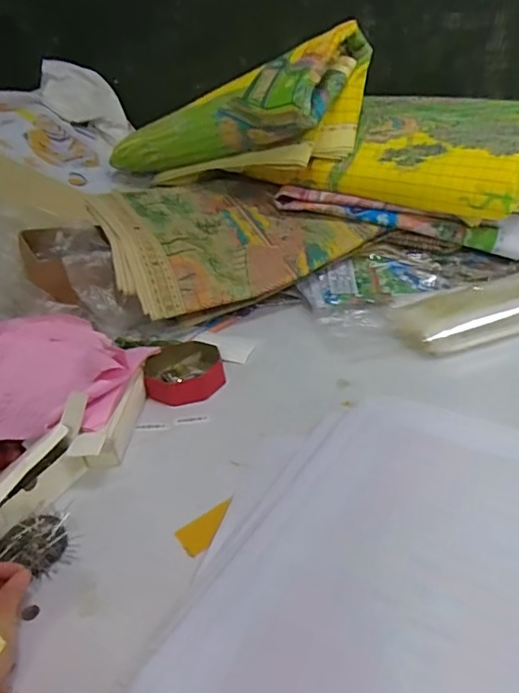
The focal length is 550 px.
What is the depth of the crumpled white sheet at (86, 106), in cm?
138.9
